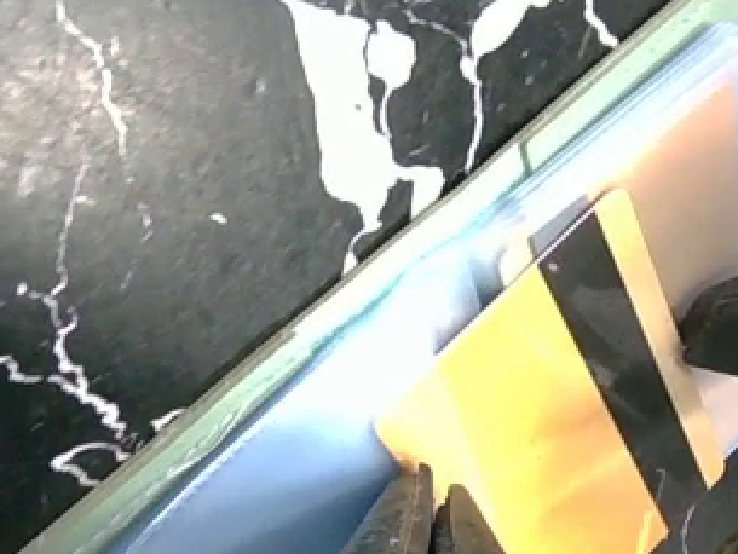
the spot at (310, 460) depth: 0.132m
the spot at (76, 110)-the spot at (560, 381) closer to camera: The spot at (76, 110)
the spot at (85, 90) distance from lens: 0.103m
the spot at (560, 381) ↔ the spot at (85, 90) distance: 0.088m
